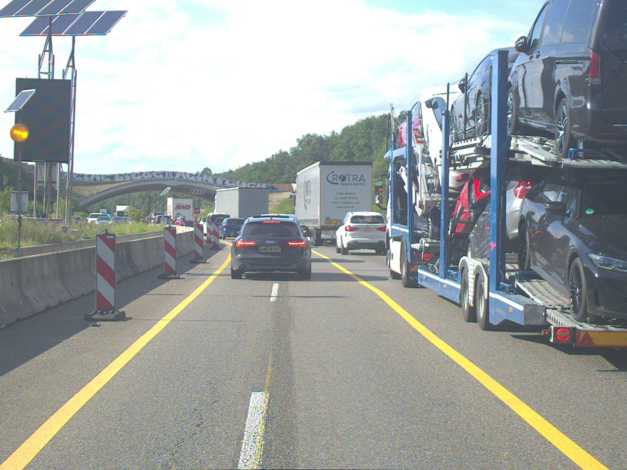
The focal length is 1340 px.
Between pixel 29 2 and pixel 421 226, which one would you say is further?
pixel 29 2

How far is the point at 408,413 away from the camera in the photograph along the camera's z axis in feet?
33.6

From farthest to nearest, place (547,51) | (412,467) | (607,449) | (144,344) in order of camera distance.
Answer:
(547,51) → (144,344) → (607,449) → (412,467)

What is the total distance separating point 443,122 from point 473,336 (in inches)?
386

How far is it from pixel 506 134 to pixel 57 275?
25.2 ft

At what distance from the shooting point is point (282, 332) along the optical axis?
55.8 ft

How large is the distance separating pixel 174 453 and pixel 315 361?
5.44m

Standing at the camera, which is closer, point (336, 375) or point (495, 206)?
point (336, 375)

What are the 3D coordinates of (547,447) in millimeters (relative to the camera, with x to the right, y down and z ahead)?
(1515, 1367, 8743)

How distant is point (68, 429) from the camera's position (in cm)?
935

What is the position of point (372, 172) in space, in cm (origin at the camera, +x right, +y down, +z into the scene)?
(281, -293, 6384)

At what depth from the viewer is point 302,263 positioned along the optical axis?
98.1ft

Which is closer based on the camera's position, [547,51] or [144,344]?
[144,344]

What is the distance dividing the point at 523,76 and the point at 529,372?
649 cm

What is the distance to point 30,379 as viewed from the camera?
12041mm

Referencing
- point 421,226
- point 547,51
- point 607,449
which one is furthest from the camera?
point 421,226

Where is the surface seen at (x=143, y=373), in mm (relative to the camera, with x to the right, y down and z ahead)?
(-1607, 1296, 12658)

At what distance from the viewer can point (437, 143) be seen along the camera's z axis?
26.9 m

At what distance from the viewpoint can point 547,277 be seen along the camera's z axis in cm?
1590

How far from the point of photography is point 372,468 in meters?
8.02

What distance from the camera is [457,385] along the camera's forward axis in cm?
1200

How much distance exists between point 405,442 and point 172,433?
5.25 ft

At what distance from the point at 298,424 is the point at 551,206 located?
30.3 ft
